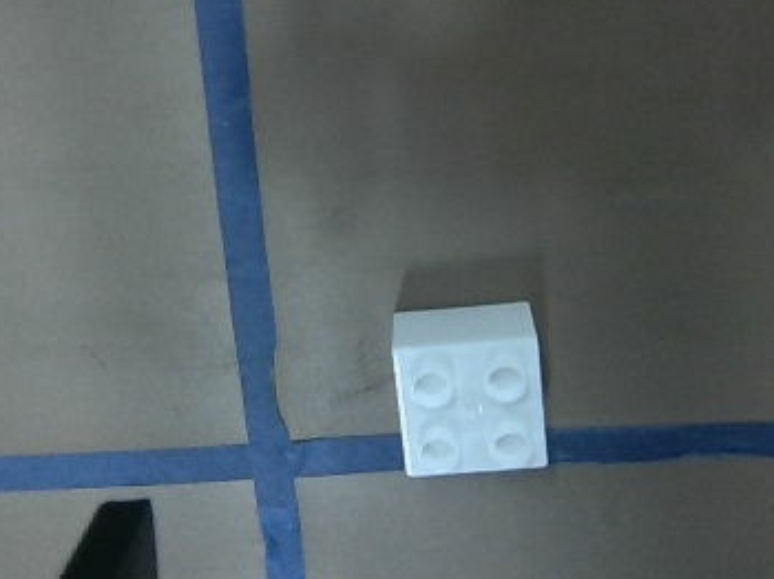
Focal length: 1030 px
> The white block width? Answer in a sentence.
The span of the white block from edge to edge is 1.2 inches.
